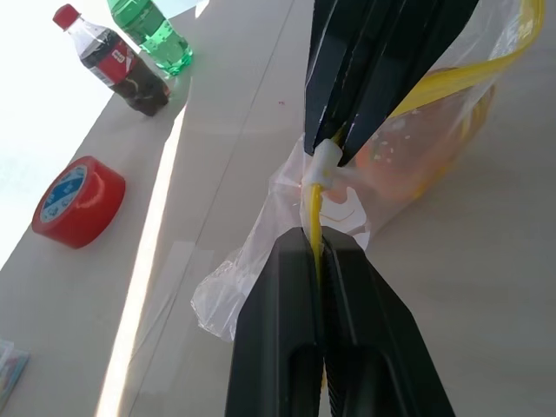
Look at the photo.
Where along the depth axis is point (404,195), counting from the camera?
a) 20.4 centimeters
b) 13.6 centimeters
a
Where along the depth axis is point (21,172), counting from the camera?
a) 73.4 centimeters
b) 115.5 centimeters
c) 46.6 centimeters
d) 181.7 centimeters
a
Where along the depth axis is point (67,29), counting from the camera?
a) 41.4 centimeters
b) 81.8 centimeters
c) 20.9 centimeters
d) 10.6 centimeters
a
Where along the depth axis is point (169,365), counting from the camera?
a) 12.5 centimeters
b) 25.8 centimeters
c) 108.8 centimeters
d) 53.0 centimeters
b
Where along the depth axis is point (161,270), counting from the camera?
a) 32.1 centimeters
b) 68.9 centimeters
a
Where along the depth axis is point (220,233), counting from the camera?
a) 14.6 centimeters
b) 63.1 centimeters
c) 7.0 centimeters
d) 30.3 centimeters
d
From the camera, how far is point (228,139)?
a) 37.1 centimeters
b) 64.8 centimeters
a
